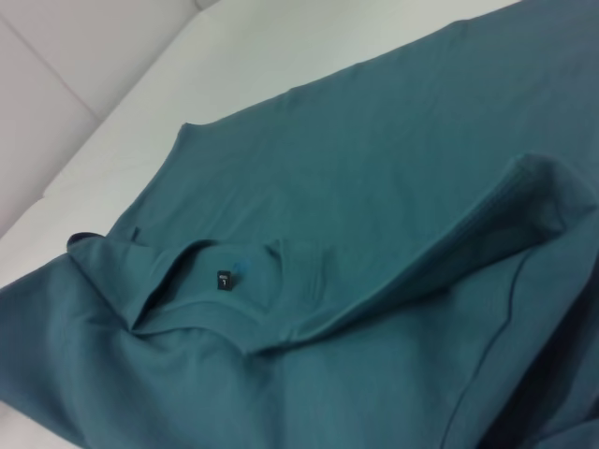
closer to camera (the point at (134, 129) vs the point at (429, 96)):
The point at (429, 96).
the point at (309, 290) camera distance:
36.7 centimeters.
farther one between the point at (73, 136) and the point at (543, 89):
The point at (73, 136).
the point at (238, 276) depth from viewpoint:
42.1 centimeters.
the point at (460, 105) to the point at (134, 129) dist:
62.7 centimeters.
